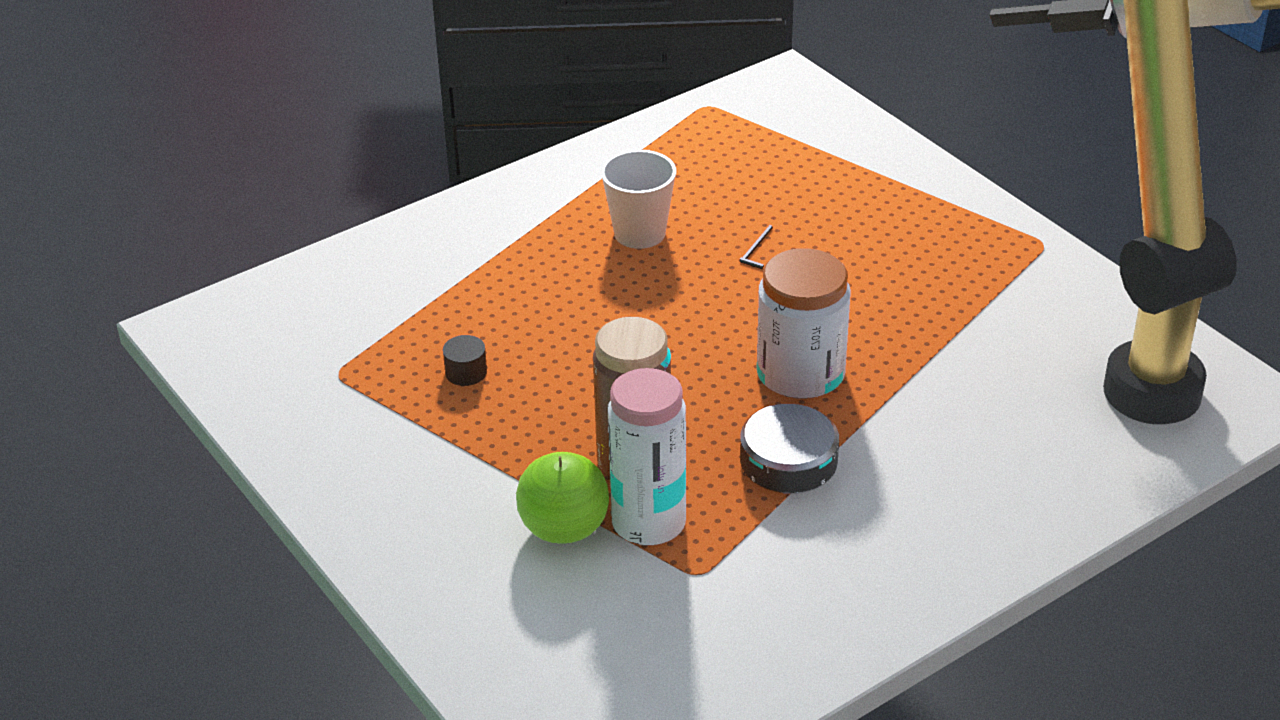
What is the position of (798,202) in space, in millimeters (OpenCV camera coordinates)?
(162, -161, 2027)

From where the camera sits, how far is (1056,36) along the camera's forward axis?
343.0 centimetres

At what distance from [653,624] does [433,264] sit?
52.6cm

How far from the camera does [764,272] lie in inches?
68.80

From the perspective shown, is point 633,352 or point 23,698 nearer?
point 633,352

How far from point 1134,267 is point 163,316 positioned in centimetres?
90.5

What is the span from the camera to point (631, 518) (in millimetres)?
1633

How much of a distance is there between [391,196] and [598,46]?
44.0cm

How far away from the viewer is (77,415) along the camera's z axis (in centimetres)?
271.3

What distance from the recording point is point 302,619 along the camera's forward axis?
241.9cm

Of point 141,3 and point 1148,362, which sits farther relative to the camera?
point 141,3

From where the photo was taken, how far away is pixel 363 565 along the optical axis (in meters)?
1.646

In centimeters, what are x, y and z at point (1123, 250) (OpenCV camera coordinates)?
(41.4, -9.4, 170.0)

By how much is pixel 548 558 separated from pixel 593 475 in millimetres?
81

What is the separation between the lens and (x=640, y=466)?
1.591m

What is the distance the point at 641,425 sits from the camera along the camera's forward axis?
5.136ft

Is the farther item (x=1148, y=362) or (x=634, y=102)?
(x=634, y=102)
